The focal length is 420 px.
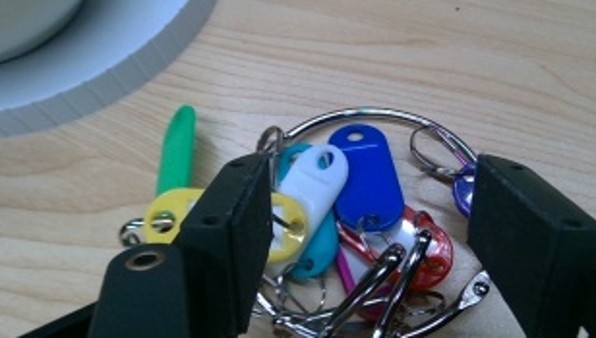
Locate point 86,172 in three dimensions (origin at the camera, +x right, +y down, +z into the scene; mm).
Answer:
(-81, 2, 169)

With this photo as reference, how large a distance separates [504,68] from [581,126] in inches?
1.46

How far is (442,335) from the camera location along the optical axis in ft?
0.40

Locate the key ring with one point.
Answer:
(364, 221)

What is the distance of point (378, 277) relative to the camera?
0.377 feet

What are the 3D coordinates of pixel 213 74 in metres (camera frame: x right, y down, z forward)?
(-0.035, -0.040, 0.184)

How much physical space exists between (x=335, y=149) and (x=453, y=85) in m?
0.06

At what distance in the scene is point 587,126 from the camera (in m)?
0.14

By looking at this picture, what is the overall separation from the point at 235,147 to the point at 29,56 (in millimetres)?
96

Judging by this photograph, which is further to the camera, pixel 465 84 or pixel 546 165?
pixel 465 84

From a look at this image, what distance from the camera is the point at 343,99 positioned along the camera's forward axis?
0.548 feet

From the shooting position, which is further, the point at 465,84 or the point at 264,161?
the point at 465,84

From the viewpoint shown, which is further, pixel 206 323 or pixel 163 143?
pixel 163 143

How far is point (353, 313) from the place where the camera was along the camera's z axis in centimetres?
11.6

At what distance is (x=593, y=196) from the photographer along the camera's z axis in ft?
0.44

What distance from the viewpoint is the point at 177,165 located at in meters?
0.15

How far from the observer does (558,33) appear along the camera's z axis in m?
0.17

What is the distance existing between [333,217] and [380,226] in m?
0.01
